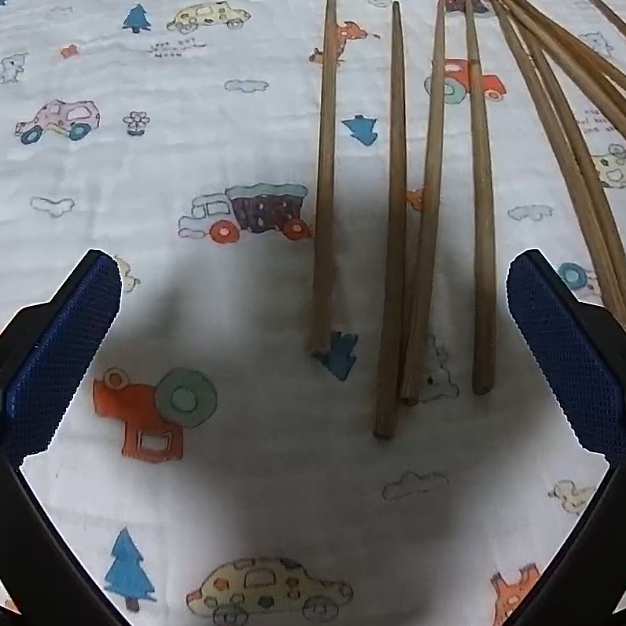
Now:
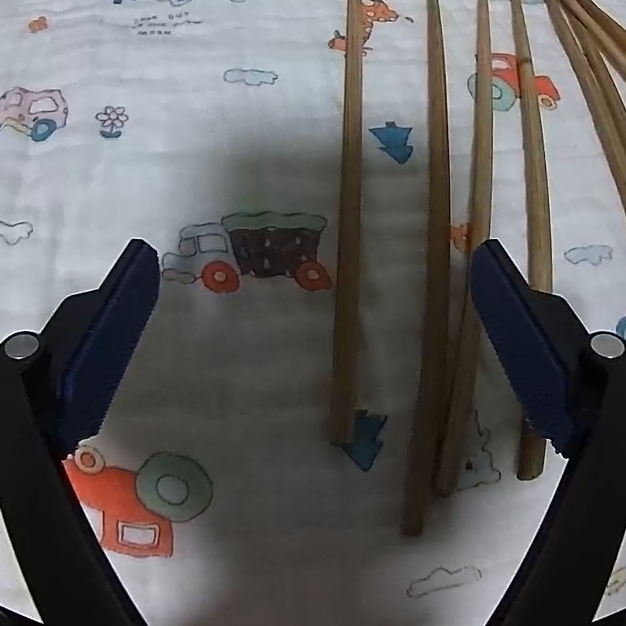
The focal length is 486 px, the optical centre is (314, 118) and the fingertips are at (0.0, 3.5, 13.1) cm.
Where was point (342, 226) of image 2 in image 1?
[320, 193]
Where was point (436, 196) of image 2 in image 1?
[396, 169]
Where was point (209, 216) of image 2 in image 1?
[215, 189]
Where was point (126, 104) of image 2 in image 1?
[147, 109]
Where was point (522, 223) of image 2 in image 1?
[469, 189]
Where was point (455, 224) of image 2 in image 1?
[411, 190]
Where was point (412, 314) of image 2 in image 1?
[376, 258]
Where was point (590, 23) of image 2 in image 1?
[536, 30]
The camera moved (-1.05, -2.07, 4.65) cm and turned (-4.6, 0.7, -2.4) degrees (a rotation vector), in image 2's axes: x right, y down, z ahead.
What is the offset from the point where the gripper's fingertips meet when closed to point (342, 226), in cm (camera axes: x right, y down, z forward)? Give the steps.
In image 1: (320, 193)
Lens distortion: small
Without the rotation = (320, 193) rotated by (4.6, -0.7, 2.4) degrees = (312, 154)
Parallax in y = 154 − 226 = -72 px
Pixels from centre = 154 − 118 = 36 px
Depth = (focal length × move down − pixels from centre × move ahead) ÷ parallax = (486 × (-2.07) − 36 × 4.65) ÷ (-72) = (-1006.02 − 167.4) ÷ (-72) = -1173.42 ÷ (-72) = 16.3 cm
Right of the camera = (x − centre x) × depth ÷ focal length = (342 − 314) × 16.3 ÷ 486 = 0.9 cm
Down from the camera = (y − centre y) × depth ÷ focal length = (226 − 118) × 16.3 ÷ 486 = 3.6 cm
From the fingertips = (right, down, depth) − fingertips = (0.9, 3.6, 16.3) − (0.0, 3.5, 13.1) = (0.9, 0.1, 3.2) cm
Between the fingers? no
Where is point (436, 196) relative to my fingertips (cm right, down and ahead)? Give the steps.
In image 1: (396, 169)
Lens distortion: small
Without the rotation = (396, 169) rotated by (4.6, -0.7, 2.4) degrees = (388, 133)
Parallax in y = 133 − 196 = -63 px
Pixels from centre = 133 − 118 = 15 px
Depth = (focal length × move down − pixels from centre × move ahead) ÷ parallax = (486 × (-2.07) − 15 × 4.65) ÷ (-63) = (-1006.02 − 69.75) ÷ (-63) = -1075.77 ÷ (-63) = 17.1 cm
Right of the camera = (x − centre x) × depth ÷ focal length = (436 − 314) × 17.1 ÷ 486 = 4.3 cm
Down from the camera = (y − centre y) × depth ÷ focal length = (196 − 118) × 17.1 ÷ 486 = 2.7 cm
From the fingertips = (right, down, depth) − fingertips = (4.3, 2.7, 17.1) − (0.0, 3.5, 13.1) = (4.3, -0.8, 4.0) cm
Between the fingers? no
